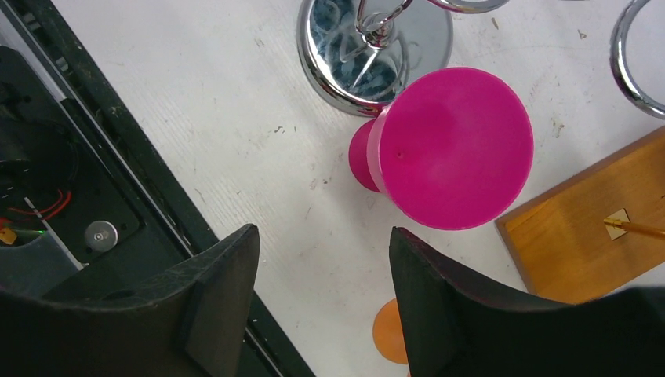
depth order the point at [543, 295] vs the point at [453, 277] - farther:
the point at [543, 295]
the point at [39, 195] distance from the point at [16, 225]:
41 millimeters
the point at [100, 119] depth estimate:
322 millimeters
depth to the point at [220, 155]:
328 millimeters
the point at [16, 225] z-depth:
312 millimeters
